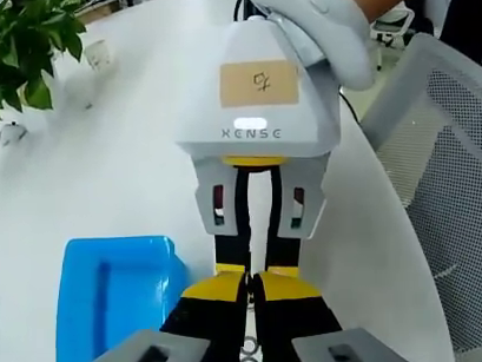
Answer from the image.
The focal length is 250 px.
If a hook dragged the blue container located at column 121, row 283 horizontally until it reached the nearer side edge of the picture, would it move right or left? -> left
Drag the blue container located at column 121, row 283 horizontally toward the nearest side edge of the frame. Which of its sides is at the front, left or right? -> left
